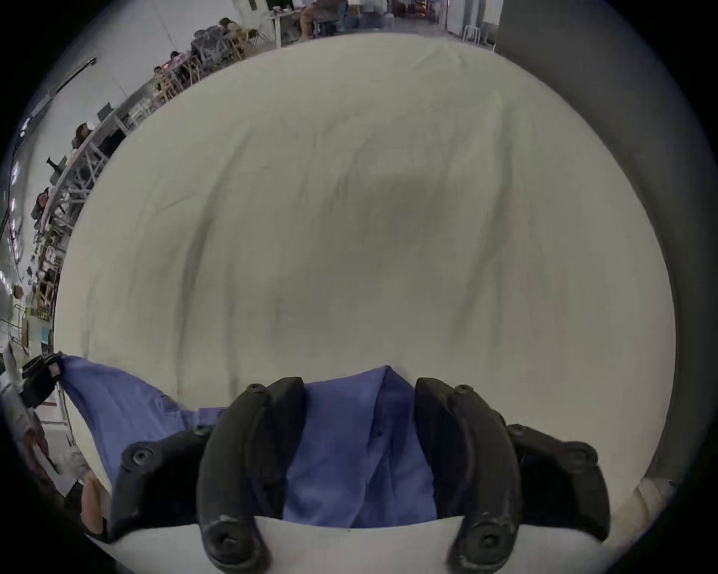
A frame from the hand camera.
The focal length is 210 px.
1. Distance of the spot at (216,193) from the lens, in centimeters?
16.2 centimeters
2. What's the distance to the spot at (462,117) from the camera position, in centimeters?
16.7 centimeters
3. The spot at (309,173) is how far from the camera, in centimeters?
15.9 centimeters
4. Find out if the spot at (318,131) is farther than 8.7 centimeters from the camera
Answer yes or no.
Yes
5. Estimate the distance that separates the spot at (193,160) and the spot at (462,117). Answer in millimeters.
329 millimeters
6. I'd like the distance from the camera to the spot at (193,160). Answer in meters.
0.186 meters
